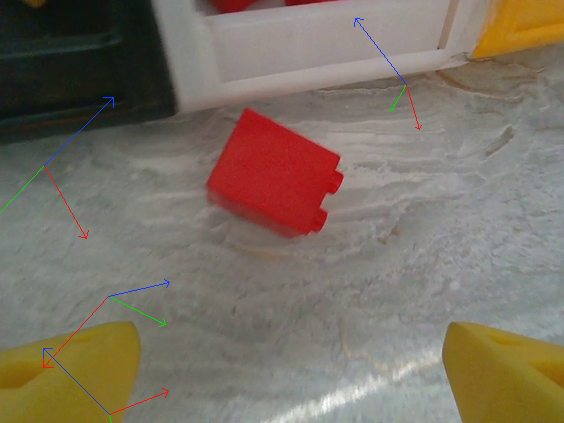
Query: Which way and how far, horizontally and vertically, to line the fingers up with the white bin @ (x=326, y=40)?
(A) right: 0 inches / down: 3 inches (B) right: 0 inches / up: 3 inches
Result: B
